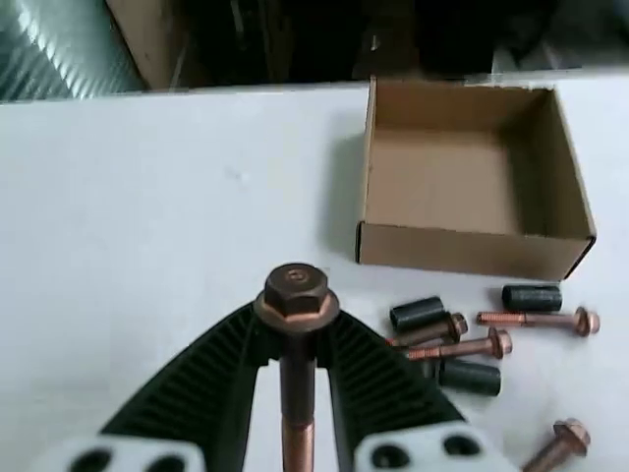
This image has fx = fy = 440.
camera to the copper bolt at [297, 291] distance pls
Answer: That's 11.9 centimetres.
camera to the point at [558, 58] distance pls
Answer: That's 156.6 centimetres.
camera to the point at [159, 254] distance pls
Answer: That's 35.1 centimetres.
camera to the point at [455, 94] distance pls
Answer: That's 37.4 centimetres.
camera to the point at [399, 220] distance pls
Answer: That's 35.7 centimetres.
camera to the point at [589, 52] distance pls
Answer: That's 157.7 centimetres.
